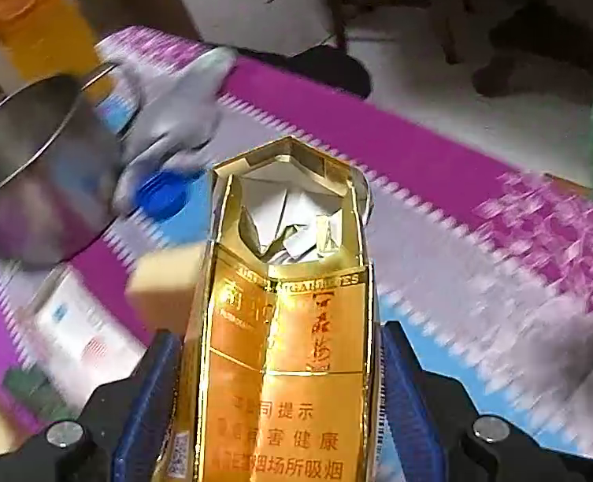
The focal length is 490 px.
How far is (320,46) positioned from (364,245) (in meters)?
1.71

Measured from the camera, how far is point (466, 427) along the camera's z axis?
0.08 meters

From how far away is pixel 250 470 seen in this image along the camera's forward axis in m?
0.10

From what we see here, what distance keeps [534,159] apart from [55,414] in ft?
4.11

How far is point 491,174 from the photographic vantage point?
276mm

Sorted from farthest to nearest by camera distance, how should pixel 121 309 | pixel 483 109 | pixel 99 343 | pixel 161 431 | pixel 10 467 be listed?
pixel 483 109, pixel 121 309, pixel 99 343, pixel 161 431, pixel 10 467

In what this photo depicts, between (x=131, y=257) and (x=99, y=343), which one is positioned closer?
(x=99, y=343)

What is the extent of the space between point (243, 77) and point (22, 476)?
1.314 ft

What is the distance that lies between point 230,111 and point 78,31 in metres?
0.21

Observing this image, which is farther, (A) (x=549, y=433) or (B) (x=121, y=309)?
(B) (x=121, y=309)

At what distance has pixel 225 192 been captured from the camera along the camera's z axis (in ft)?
0.43

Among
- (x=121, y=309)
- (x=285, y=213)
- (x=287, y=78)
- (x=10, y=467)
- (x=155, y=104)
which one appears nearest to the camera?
(x=10, y=467)

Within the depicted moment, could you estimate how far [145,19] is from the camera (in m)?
1.47

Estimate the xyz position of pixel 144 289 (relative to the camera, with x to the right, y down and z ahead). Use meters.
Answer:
(-0.080, 0.026, 0.244)

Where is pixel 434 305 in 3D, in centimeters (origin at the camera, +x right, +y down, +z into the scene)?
(7.0, 3.3, 23.9)

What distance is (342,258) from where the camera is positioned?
0.13 metres

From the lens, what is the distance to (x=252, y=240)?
0.427 feet

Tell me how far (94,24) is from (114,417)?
1649mm

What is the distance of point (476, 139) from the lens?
4.187 ft

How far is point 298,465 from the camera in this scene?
0.10m

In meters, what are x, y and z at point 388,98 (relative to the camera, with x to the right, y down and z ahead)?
(0.299, -0.457, 1.489)

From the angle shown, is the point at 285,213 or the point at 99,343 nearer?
the point at 285,213

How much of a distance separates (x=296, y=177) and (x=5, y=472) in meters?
0.11
